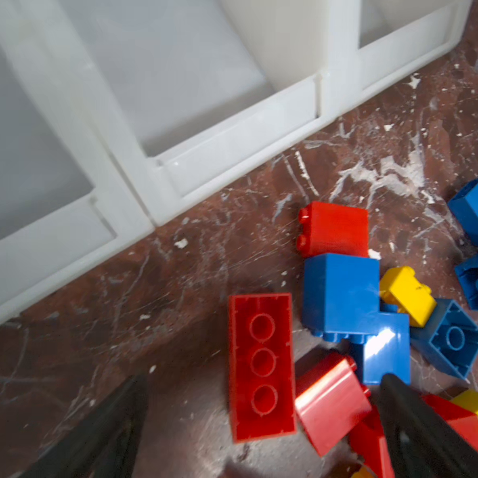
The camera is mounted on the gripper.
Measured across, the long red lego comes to 3 cm.
